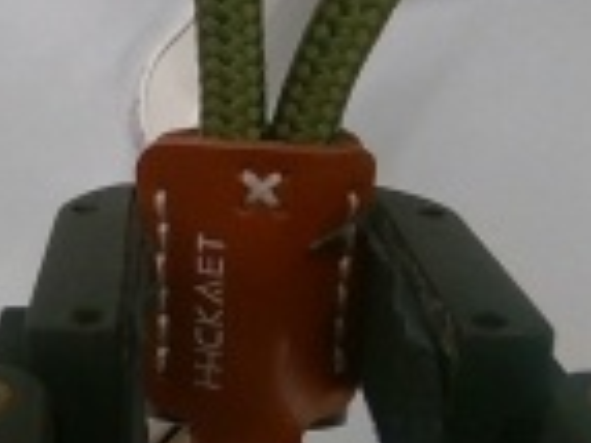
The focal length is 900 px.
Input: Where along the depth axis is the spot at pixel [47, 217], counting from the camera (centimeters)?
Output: about 25.5 cm
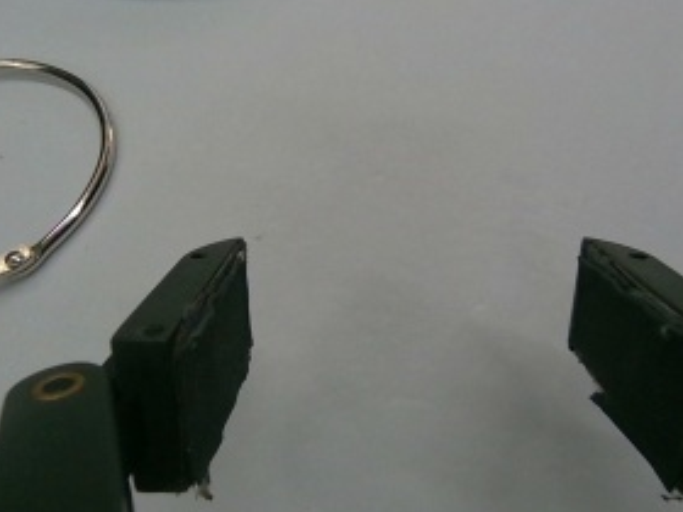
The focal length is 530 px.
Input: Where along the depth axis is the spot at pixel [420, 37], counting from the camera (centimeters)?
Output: about 17.3 cm
